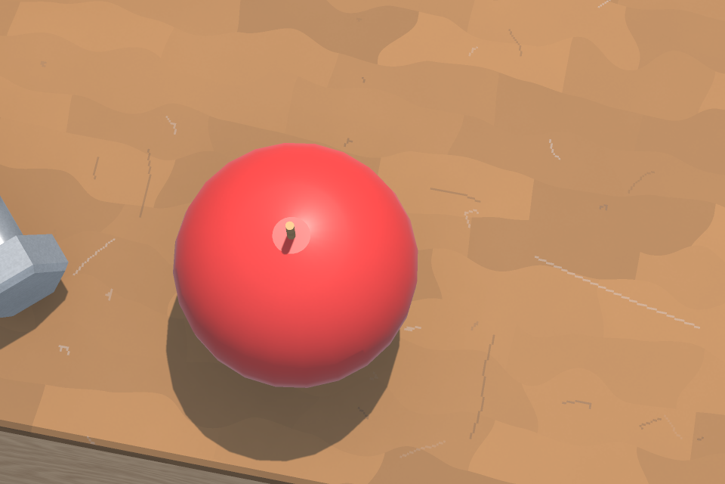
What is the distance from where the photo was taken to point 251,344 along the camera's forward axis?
36.7cm

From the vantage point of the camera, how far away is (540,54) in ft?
1.487

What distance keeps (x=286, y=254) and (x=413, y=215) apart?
0.088 meters

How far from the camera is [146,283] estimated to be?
1.410 ft

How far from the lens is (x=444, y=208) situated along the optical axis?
0.438 metres

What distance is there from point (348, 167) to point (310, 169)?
1.3 centimetres

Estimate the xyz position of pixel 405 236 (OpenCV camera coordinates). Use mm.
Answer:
(13, -2, 381)

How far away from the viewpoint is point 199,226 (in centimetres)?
37.2

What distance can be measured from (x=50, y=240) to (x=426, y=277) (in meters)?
0.127

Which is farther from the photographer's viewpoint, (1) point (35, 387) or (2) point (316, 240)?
(1) point (35, 387)

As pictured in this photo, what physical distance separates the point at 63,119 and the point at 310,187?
12.3 centimetres

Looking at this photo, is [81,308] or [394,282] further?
[81,308]

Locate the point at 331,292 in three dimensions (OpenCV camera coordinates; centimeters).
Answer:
(-0.9, 1.4, 36.1)

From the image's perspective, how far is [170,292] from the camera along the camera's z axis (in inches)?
16.89

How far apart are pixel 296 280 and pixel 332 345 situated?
24mm

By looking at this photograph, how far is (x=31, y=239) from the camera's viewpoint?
0.407 m

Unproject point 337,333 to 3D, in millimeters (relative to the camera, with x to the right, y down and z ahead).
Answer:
(-7, 27, 366)

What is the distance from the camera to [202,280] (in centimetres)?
36.9

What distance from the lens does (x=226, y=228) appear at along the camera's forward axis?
36.6 centimetres

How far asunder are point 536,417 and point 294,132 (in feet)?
0.427
